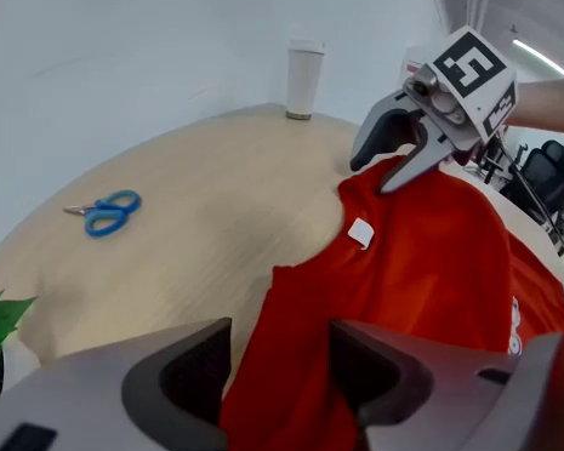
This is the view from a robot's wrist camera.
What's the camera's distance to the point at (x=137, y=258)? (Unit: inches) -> Around 5.3 in.
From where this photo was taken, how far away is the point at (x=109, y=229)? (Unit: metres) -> 0.146 m, roughly.
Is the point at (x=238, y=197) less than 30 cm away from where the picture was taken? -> yes
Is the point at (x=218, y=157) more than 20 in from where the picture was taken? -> no
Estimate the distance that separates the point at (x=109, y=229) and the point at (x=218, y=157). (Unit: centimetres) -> Roughly 18.2 cm in a straight line.
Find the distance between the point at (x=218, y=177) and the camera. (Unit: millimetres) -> 226 mm from the camera.
